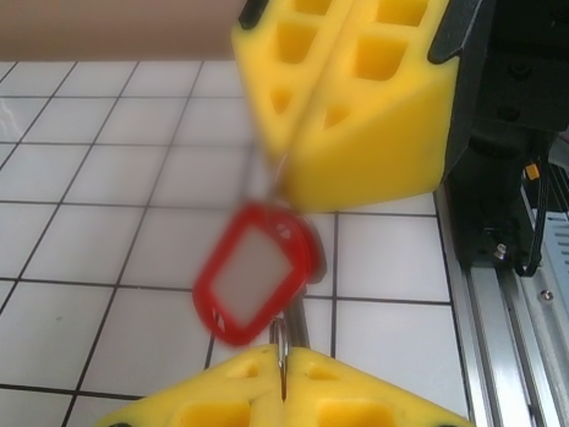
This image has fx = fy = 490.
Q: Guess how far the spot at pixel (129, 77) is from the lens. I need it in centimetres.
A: 69 cm
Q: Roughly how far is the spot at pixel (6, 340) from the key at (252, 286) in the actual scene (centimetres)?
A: 40 cm
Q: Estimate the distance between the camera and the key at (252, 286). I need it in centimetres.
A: 10 cm
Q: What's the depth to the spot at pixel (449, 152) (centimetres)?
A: 11 cm
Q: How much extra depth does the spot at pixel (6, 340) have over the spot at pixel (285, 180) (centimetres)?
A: 32 cm
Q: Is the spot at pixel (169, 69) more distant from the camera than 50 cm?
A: Yes
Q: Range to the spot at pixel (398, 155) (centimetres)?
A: 10 cm
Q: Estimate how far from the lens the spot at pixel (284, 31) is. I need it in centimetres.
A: 11 cm
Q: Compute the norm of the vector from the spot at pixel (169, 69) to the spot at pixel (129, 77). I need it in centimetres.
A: 6 cm
